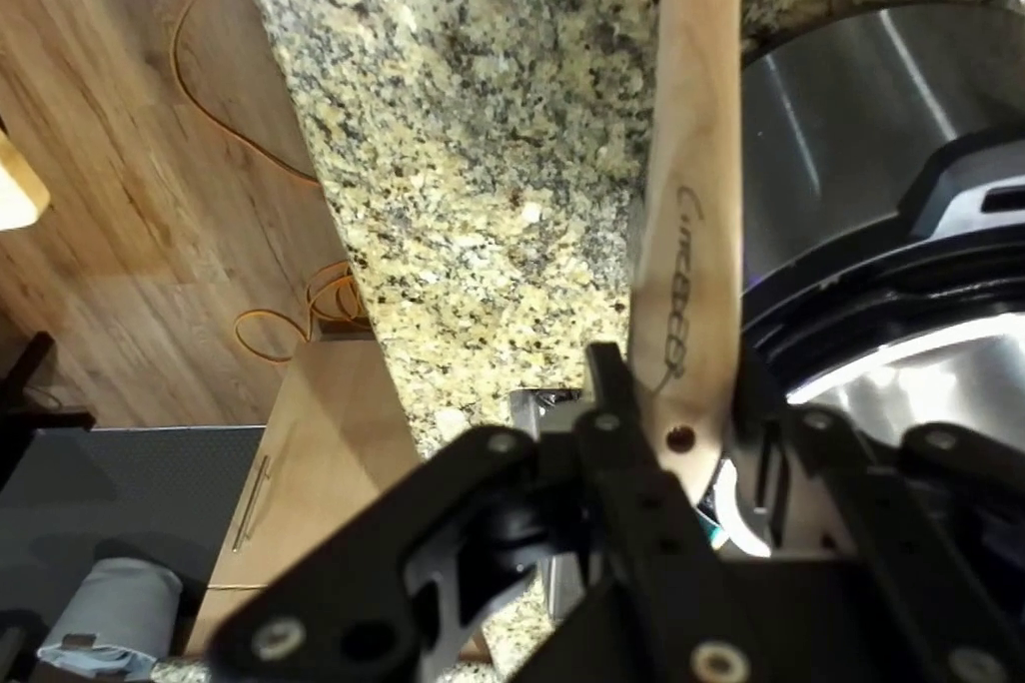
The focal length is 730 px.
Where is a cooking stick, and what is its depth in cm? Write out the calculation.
Location: (689, 164)
Endpoints: (644, 230), (740, 234)
Apparent size = √((740 − 644)² + (234 − 230)²) = 96 px
Actual size ≈ 1.9 cm
Distance from the camera = focal length × actual size / apparent size = 730 × 1.9 / 96 = 14.4 cm
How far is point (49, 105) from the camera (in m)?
1.436
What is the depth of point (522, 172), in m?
0.454
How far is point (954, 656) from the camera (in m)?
0.070
